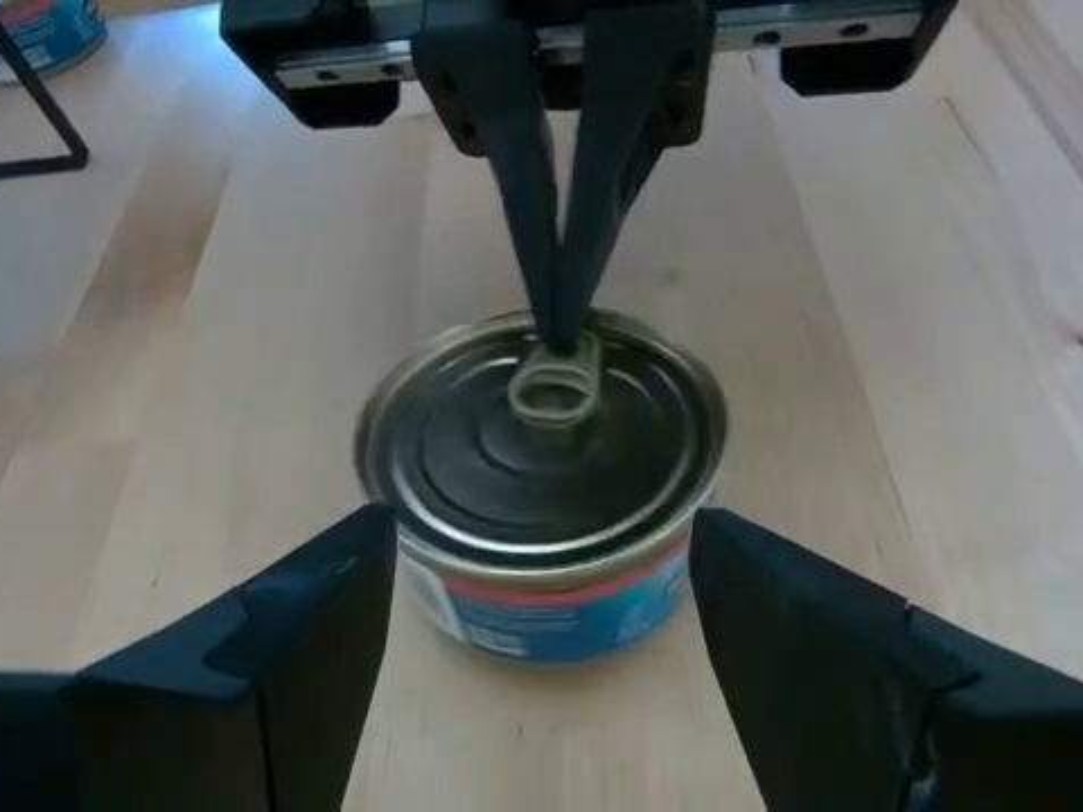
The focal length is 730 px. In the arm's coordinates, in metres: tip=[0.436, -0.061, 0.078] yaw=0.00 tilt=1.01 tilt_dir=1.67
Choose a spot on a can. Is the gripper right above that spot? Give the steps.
Can: pixel (544, 506)
Where the gripper would land: (576, 704)
Error right in the picture: about -0.002 m
Error up in the picture: about 0.029 m
Picture right, in the arm's axes = (cos(yaw), sin(yaw)) = (cos(0.00), sin(0.00)) = (1.000, 0.000)
Picture up, in the arm's axes = (-sin(yaw), cos(yaw)) = (0.000, 1.000)
Move = error right * picture right + error up * picture up = -0.002 * (1.000, 0.000) + 0.029 * (0.000, 1.000) = (-0.002, 0.029) m
Goal = tip + move = (0.436, -0.061) + (-0.002, 0.029) = (0.434, -0.032) m
Distance to move = sqrt((-0.002)^2 + 0.029^2) = 0.029 m
Lined up (within 0.02 m)? 0.029 >= 0.02, so no
